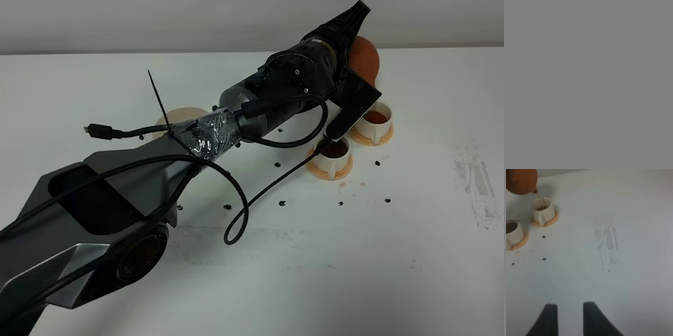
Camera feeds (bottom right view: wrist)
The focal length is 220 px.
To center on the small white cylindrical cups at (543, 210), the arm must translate left.
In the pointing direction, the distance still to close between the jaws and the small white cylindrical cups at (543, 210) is 430 mm.
